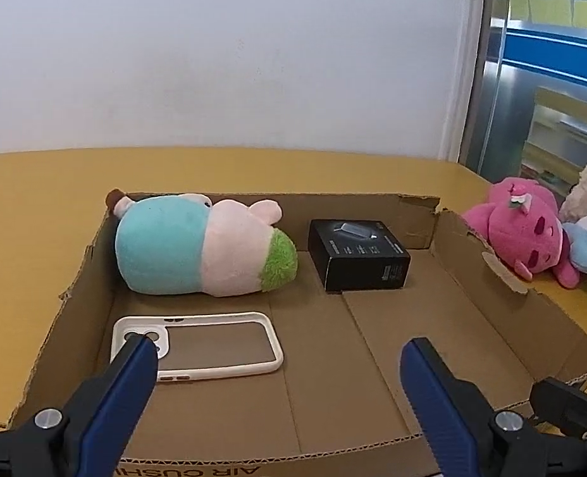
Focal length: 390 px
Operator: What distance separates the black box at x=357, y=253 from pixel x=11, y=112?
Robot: 0.909 m.
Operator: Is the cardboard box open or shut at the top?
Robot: Open at the top
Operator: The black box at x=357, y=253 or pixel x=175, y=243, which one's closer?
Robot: Pixel x=175, y=243.
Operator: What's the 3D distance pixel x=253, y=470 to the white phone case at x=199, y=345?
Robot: 0.177 m.
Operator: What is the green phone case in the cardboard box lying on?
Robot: The phone case is white, not green; it lies on the cardboard bottom.
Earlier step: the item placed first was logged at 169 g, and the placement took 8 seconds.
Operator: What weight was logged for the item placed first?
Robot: The item placed first was logged at 169 g.
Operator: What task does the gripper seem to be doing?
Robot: It seems to be picking items out of a cardboard box or placing them into it.
